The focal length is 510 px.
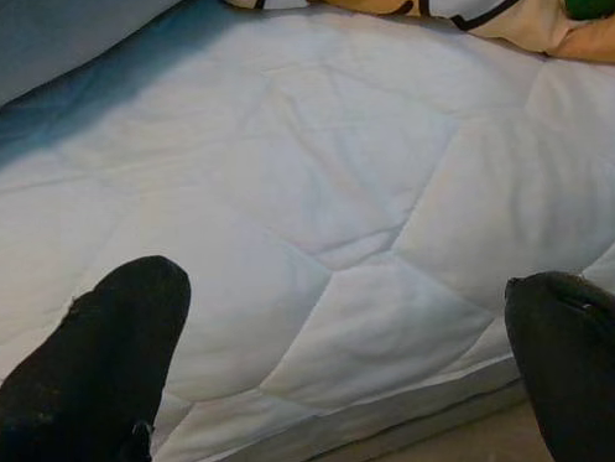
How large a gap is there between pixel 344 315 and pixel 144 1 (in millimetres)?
206

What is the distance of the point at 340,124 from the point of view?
29.1 cm

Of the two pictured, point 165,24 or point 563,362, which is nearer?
point 563,362

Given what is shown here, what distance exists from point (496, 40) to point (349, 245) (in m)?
0.152

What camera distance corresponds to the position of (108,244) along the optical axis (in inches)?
10.99

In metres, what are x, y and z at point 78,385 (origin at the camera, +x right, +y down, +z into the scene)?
(-0.029, 0.020, 0.062)

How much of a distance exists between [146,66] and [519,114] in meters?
0.228

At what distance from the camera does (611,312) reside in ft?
0.257

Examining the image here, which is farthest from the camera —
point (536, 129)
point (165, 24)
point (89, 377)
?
point (165, 24)

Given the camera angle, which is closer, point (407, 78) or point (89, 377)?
point (89, 377)

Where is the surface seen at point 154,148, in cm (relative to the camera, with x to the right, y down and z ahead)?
(-9.1, -4.9, 29.8)

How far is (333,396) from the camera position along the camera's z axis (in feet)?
1.011

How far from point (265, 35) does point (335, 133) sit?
8.4cm

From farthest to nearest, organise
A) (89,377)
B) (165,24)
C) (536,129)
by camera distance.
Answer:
(165,24) → (536,129) → (89,377)

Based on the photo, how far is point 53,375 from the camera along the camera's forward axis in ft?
0.205

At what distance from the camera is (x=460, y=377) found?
33.3 centimetres

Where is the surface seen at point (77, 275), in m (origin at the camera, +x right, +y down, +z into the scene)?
(-0.127, 0.025, 0.274)

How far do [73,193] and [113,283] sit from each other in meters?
0.231

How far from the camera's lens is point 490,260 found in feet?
0.928

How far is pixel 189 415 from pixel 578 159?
264mm

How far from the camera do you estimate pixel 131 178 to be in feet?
0.957

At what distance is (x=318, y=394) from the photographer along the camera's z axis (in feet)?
0.993

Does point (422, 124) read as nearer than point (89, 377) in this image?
No
